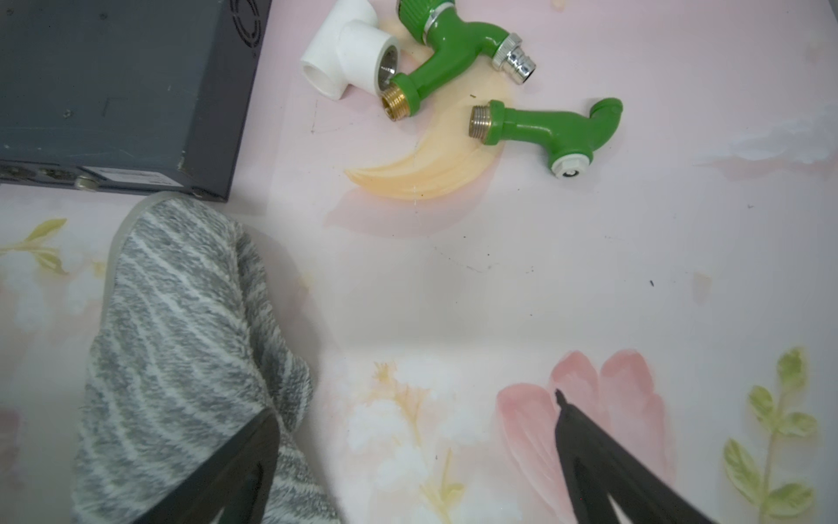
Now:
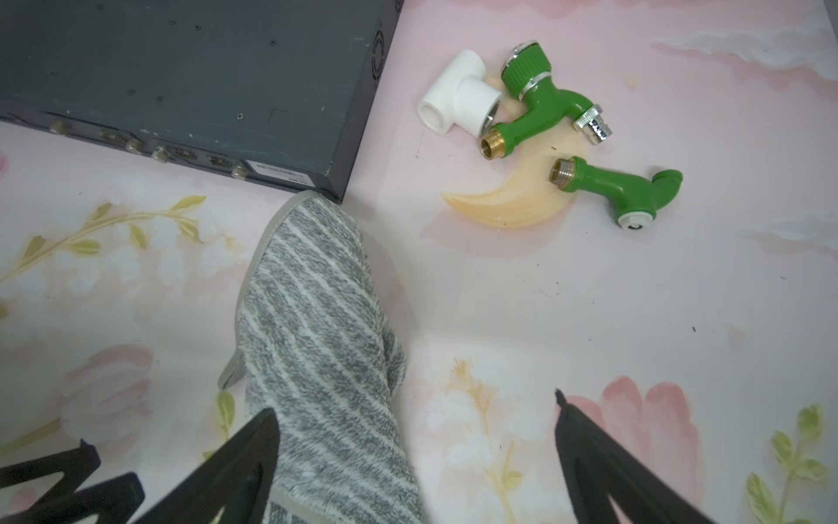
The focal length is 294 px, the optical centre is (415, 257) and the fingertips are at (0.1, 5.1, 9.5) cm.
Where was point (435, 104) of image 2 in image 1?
[314, 62]
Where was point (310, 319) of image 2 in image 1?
[158, 353]
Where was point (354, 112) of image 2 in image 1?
[217, 87]
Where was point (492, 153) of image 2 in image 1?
[395, 112]
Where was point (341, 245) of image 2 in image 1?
[197, 254]
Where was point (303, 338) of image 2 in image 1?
[149, 378]
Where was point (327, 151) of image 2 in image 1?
[177, 139]
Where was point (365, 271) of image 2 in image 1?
[232, 281]
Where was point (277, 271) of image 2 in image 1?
[131, 297]
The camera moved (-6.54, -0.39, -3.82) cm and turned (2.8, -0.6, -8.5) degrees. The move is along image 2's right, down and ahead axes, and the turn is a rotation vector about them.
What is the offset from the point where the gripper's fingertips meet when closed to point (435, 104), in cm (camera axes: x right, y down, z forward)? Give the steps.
Match in image 1: (314, 62)
Lens distortion: small
Without the rotation = (314, 62) rotated by (-2.8, 0.6, 8.5) degrees = (348, 71)
Disparity in x = 348 - 435 = -87 px
Pixels from centre = 348 - 415 = -67 px
Depth = (focal length * move right - pixels from centre * move ahead) / disparity = (294 * (-6.54) - (-67) * (-3.82)) / (-87) = (-1922.76 - 255.94) / (-87) = -2178.7 / (-87) = 25.0 cm
Right of the camera: about 1.7 cm
Down from the camera: about -12.2 cm
Offset = (right, down, depth) - fingertips = (1.7, -12.2, 25.0) - (0.1, 5.1, 9.5) = (1.6, -17.3, 15.5) cm
Would closing now pinch that exact spot? no
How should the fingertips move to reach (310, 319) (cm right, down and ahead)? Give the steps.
Match in image 1: (158, 353)
Lens distortion: small
Without the rotation = (158, 353) rotated by (-2.8, 0.6, 8.5) degrees = (147, 329)
Disparity in x = 147 - 310 = -163 px
Pixels from centre = 147 - 415 = -268 px
Depth = (focal length * move right - pixels from centre * move ahead) / disparity = (294 * (-6.54) - (-268) * (-3.82)) / (-163) = (-1922.76 - 1023.76) / (-163) = -2946.52 / (-163) = 18.1 cm
Right of the camera: about -6.4 cm
Down from the camera: about 3.5 cm
Offset = (right, down, depth) - fingertips = (-6.4, 3.5, 18.1) - (0.1, 5.1, 9.5) = (-6.5, -1.6, 8.6) cm
Would closing now pinch that exact spot? no
